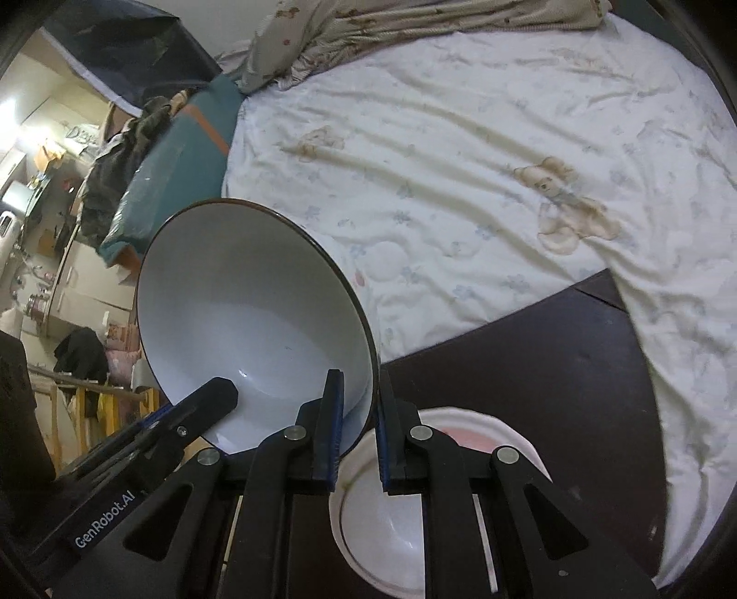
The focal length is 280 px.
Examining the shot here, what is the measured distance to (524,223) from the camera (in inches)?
10.30

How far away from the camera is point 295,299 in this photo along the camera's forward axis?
11.7 cm

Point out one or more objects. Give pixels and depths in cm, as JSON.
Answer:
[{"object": "dark table", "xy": [530, 383], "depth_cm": 21.8}]

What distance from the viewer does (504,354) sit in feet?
0.780

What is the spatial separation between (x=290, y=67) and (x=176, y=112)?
1.447ft

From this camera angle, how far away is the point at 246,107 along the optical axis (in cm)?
75.4

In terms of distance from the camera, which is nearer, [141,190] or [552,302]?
[552,302]

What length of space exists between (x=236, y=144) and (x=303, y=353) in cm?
75.1

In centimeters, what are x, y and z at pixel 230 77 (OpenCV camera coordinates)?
(-48.4, -87.7, 73.6)

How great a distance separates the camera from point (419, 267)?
307 mm

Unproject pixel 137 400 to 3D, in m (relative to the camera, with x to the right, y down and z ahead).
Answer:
(-1.121, 0.476, 1.065)

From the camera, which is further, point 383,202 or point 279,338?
point 383,202

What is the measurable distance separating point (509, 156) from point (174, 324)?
1.240ft

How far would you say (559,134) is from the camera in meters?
0.243

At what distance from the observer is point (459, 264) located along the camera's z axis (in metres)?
0.286

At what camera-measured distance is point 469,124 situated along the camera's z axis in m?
0.315

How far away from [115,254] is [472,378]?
0.504m

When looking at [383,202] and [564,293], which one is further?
[383,202]
